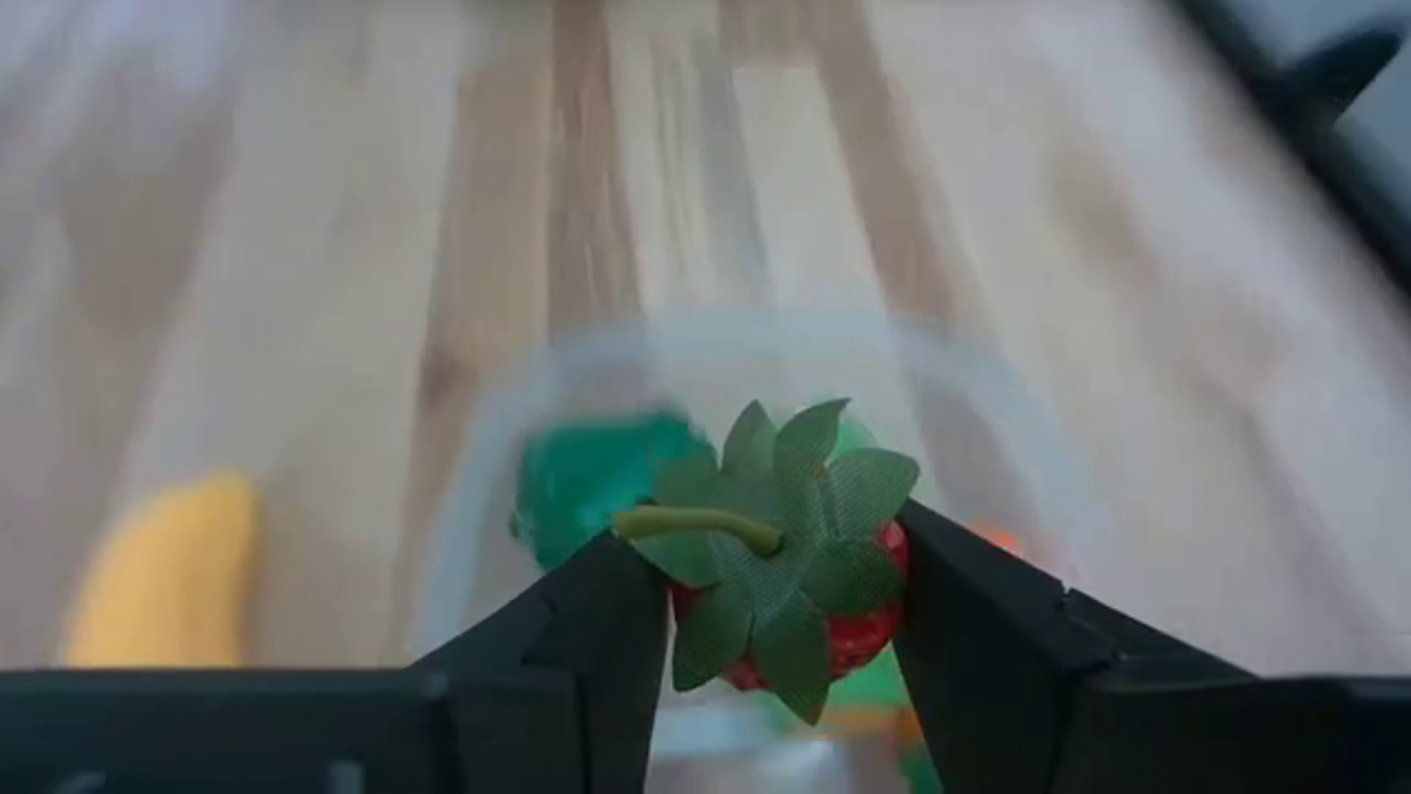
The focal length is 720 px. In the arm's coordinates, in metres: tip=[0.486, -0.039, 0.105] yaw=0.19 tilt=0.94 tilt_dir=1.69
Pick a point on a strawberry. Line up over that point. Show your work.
Strawberry: at (785, 578)
Going straight down, the gripper lands at: (778, 524)
Error right in the picture ≈ -0.003 m
Error up in the picture ≈ -0.016 m
Picture right, in the arm's axes = (cos(yaw), sin(yaw)) = (cos(0.19), sin(0.19)) = (0.982, 0.189)
Picture up, in the arm's axes = (-sin(yaw), cos(yaw)) = (-0.189, 0.982)
Move = error right · picture right + error up · picture up = -0.003 · (0.982, 0.189) + (-0.016) · (-0.189, 0.982) = (0.000, -0.016) m
New position = tip + move = (0.486, -0.039) + (0.000, -0.016) = (0.486, -0.055) m
Distance to move = √(0.000² + (-0.016)²) = 0.016 m
Lined up already (within 0.02 m)? 0.016 < 0.02, so yes
